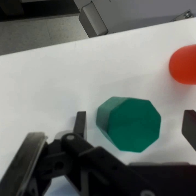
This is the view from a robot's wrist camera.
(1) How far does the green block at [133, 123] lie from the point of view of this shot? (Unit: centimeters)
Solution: 14.8
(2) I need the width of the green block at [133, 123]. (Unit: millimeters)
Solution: 52
